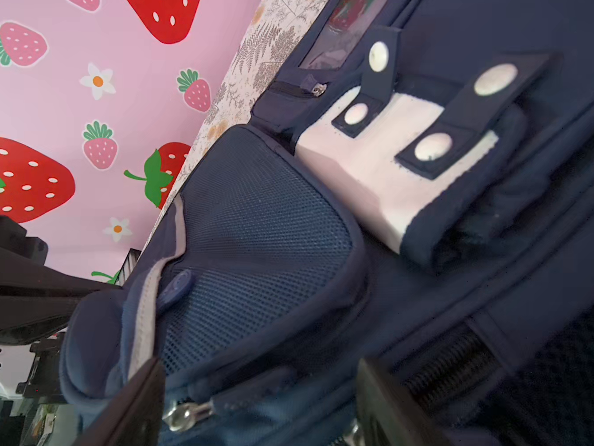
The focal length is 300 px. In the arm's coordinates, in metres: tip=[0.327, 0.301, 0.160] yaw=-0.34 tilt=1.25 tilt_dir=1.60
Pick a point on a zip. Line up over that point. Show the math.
Zip: at (284, 87)
Where the gripper would land: (308, 383)
Offset right in the picture ≈ -0.030 m
Offset up in the picture ≈ 0.243 m
Picture right, in the arm's axes = (cos(yaw), sin(yaw)) = (cos(-0.34), sin(-0.34)) = (0.943, -0.333)
Picture up, in the arm's axes = (-sin(yaw), cos(yaw)) = (0.333, 0.943)
Move = offset right × picture right + offset up × picture up = -0.030 × (0.943, -0.333) + 0.243 × (0.333, 0.943) = (0.053, 0.239) m
Goal = tip + move = (0.327, 0.301) + (0.053, 0.239) = (0.380, 0.540) m
Distance to move = √(0.053² + 0.239²) = 0.245 m
Lined up already (within 0.02 m)? 0.245 ≥ 0.02, so no
